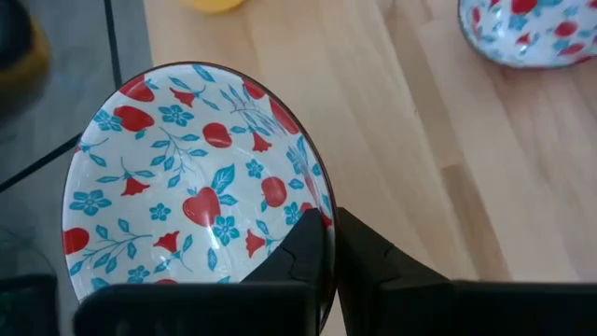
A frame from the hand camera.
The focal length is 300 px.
I need the actual distance from the spot at <62, 164> to the spot at <181, 225>, not the on-screen one.
[A] 2.6 meters [B] 1.4 meters
A
What's the z-distance of the spot at <61, 53> from the camera?
[A] 2.3 meters [B] 3.5 meters [C] 1.5 meters
A
From where the camera is, is the spot at <181, 225> the more distant one compared to the spot at <27, 318>?
[A] No [B] Yes
A
distance from camera to the spot at <62, 164>?
[A] 3.8 meters [B] 12.2 meters [C] 2.1 meters [D] 6.8 meters
C
Guess how far the spot at <87, 24> is from the lens.
[A] 2.2 meters [B] 3.6 meters
A
